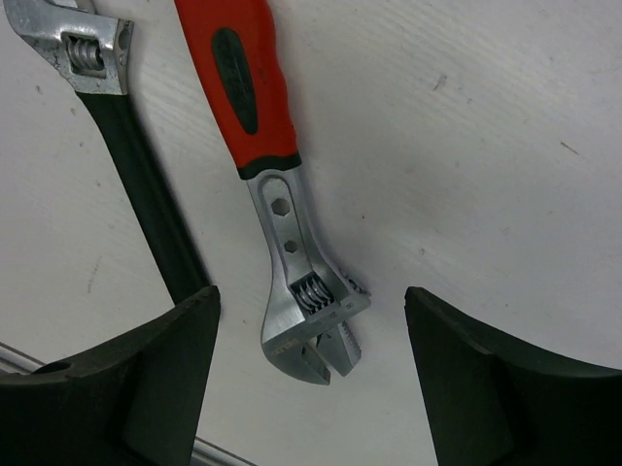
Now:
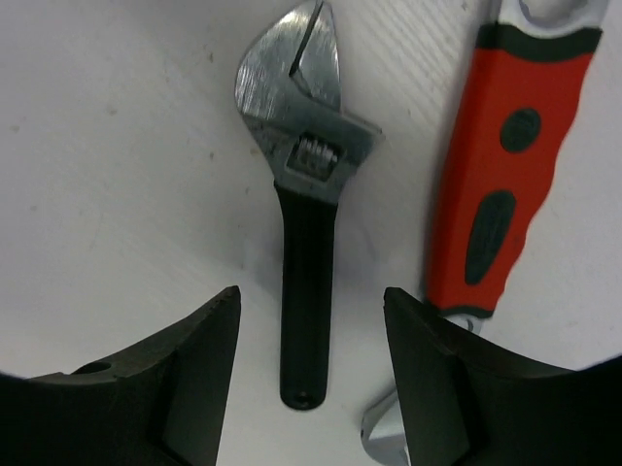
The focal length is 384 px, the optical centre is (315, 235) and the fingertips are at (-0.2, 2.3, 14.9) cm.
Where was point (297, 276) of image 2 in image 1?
[127, 172]
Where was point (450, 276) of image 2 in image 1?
[230, 131]
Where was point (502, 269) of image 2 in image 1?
[269, 107]
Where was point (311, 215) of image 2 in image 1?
[109, 111]
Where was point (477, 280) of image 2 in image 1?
[255, 126]
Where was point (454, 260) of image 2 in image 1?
[224, 112]
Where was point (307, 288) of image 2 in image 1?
[140, 182]
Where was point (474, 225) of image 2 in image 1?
[218, 70]
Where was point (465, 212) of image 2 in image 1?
[204, 60]
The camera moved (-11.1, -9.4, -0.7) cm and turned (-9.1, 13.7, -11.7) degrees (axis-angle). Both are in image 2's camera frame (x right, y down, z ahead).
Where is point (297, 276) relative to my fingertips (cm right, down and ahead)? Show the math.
Match in image 1: (127, 172)
Lens distortion: small
Corrected for the turn = (127, 172) rotated by (9.1, -13.7, 11.7) degrees = (10, 34)
Disparity in x = 10 - 297 = -287 px
Pixels from centre = 10 - 315 = -305 px
Depth = (focal length * move right - pixels from centre * move ahead) / disparity = (384 * (-11.1) - (-305) * (-0.7)) / (-287) = (-4262.4 - 213.5) / (-287) = -4475.9 / (-287) = 15.6 cm
Right of the camera = (x - centre x) * depth / focal length = (297 - 315) * 15.6 / 384 = -0.7 cm
Down from the camera = (y - centre y) * depth / focal length = (276 - 235) * 15.6 / 384 = 1.7 cm
Offset = (right, down, depth) - fingertips = (-0.7, 1.7, 15.6) - (-0.2, 2.3, 14.9) = (-0.5, -0.6, 0.7) cm
Between the fingers? maybe
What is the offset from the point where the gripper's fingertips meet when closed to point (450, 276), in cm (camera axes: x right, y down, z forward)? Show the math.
Match in image 1: (230, 131)
Lens distortion: small
Corrected for the turn = (230, 131) rotated by (9.1, -13.7, 11.7) degrees = (152, 22)
Disparity in x = 152 - 450 = -298 px
Pixels from centre = 152 - 315 = -163 px
Depth = (focal length * move right - pixels from centre * move ahead) / disparity = (384 * (-11.1) - (-163) * (-0.7)) / (-298) = (-4262.4 - 114.1) / (-298) = -4376.5 / (-298) = 14.7 cm
Right of the camera = (x - centre x) * depth / focal length = (450 - 315) * 14.7 / 384 = 5.2 cm
Down from the camera = (y - centre y) * depth / focal length = (276 - 235) * 14.7 / 384 = 1.6 cm
Offset = (right, down, depth) - fingertips = (5.2, 1.6, 14.7) - (-0.2, 2.3, 14.9) = (5.4, -0.7, -0.2) cm
Between the fingers? no
